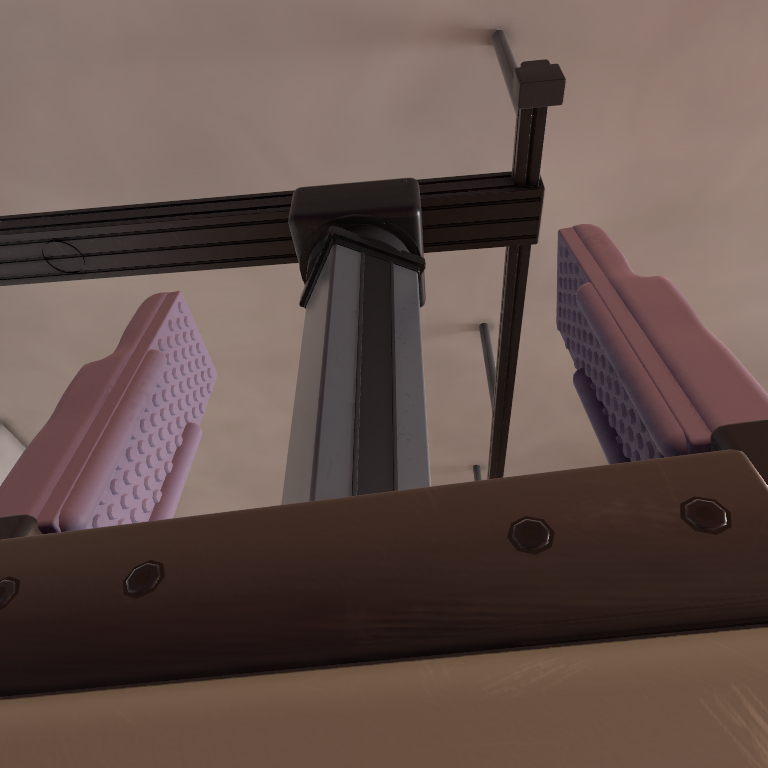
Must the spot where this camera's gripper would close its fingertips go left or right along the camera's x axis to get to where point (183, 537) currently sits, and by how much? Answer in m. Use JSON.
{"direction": "left", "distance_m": 0.021}

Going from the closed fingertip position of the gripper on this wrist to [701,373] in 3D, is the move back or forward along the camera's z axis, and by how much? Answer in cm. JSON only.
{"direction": "back", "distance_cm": 6.3}

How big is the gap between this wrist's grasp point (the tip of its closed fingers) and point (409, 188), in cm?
87.9

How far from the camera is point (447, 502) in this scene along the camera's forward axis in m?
0.066

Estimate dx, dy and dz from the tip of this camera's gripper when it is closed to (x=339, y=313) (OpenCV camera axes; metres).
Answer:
(-0.060, -0.080, 0.663)

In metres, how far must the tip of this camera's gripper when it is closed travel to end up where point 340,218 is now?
0.833

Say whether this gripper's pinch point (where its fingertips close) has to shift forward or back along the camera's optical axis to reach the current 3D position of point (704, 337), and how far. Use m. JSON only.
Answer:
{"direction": "back", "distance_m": 0.055}

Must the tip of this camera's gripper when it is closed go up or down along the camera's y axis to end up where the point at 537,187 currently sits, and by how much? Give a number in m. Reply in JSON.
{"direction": "up", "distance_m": 0.332}

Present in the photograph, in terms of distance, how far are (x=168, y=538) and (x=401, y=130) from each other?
1480 mm

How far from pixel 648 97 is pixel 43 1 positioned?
1.338m

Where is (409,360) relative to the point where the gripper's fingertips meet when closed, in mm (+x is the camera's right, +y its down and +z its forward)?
(39, -13, 662)

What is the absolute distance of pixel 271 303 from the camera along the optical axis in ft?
5.996

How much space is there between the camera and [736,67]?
129.5cm

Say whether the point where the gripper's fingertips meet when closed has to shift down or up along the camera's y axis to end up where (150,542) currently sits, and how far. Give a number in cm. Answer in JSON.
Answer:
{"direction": "down", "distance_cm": 3.9}

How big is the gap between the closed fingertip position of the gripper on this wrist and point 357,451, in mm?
536

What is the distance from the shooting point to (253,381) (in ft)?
6.944

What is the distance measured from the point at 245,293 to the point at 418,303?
1027 millimetres

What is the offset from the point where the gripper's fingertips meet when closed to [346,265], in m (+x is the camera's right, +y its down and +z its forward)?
(-0.055, -0.163, 0.737)

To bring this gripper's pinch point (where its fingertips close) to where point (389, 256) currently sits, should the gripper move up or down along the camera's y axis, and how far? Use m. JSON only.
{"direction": "up", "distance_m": 0.189}

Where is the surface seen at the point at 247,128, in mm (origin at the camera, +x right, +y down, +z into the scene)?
(-332, -621, 1398)
